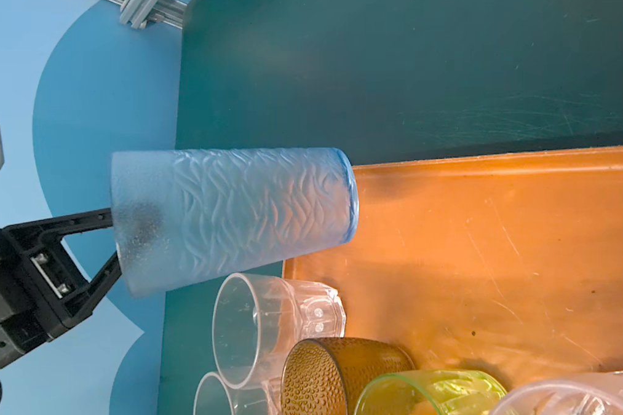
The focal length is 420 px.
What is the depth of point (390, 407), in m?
0.253
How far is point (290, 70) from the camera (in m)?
0.484
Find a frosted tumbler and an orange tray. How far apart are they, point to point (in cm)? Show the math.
Frosted tumbler: pixel (212, 213), depth ≈ 24.6 cm
Orange tray: pixel (532, 267), depth ≈ 25.3 cm
Offset in the image plane ≈ 19.4 cm
Depth offset = 25.3 - 24.6 = 0.7 cm
Straight-line distance = sqrt(offset in the image plane^2 + depth offset^2) = sqrt(19.4^2 + 0.7^2) = 19.4 cm
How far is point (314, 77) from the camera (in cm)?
44.6
